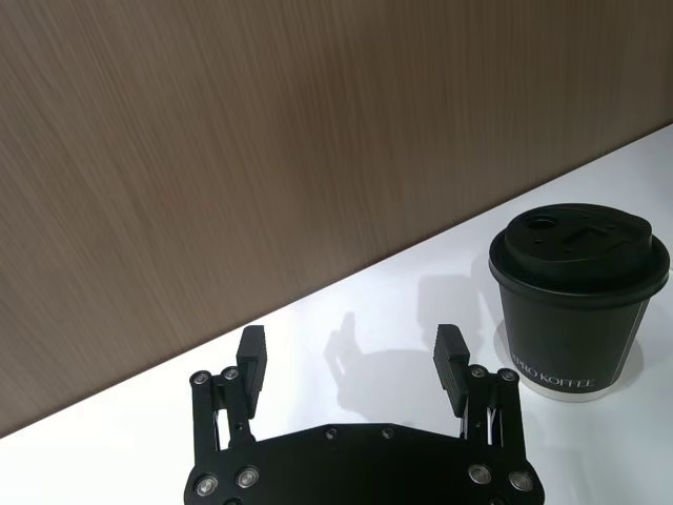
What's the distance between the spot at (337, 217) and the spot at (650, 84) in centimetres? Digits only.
48.1

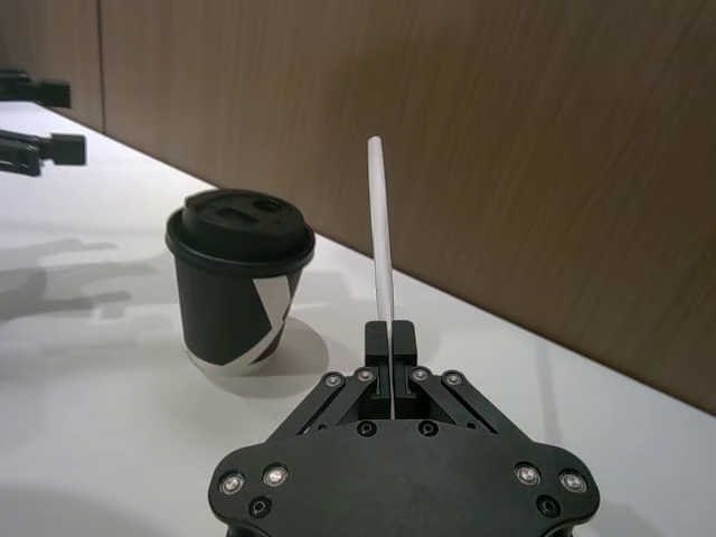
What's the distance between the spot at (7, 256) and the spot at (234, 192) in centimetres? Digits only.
22.8

